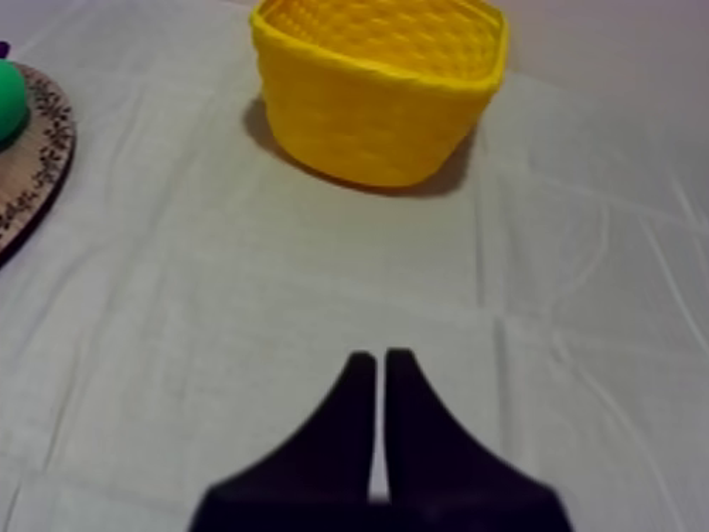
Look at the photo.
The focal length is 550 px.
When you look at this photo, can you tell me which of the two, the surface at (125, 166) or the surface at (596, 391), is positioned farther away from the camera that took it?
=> the surface at (125, 166)
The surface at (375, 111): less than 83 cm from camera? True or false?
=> true
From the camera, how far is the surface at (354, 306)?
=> about 33.1 cm
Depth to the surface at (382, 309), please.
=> about 33.4 cm
